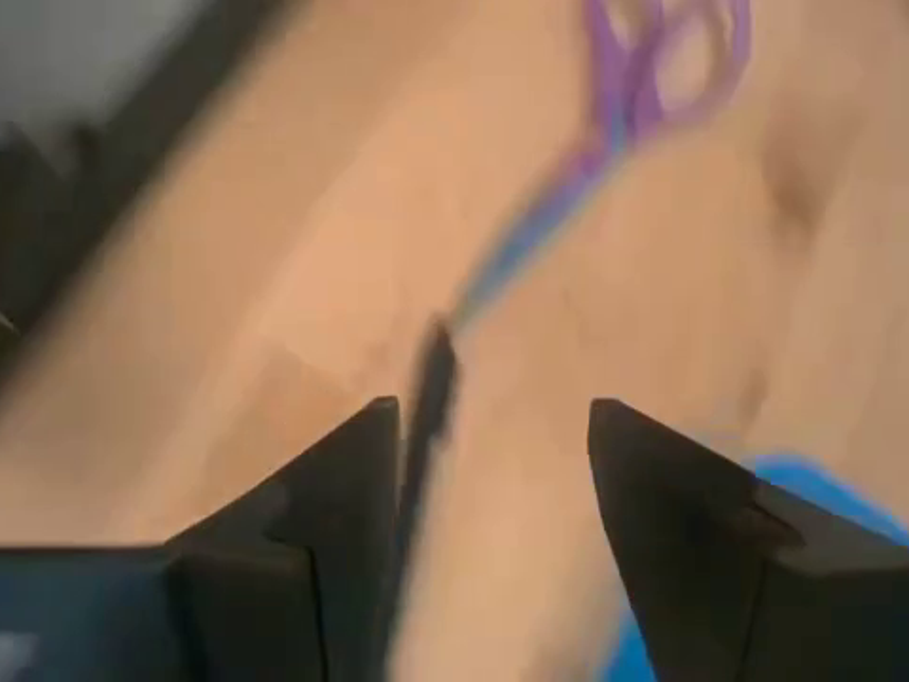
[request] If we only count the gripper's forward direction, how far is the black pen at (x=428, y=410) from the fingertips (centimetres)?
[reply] 9.3
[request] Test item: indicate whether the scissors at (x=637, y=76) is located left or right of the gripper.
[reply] right
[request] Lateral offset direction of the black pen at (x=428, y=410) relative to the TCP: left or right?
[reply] left
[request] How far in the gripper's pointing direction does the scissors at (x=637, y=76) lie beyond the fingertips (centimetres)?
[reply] 18.6
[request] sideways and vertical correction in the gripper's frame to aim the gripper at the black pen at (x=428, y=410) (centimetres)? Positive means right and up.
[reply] [-1.1, -4.0]
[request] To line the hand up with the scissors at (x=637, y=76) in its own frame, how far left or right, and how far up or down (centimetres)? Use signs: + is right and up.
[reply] [7.7, 6.9]
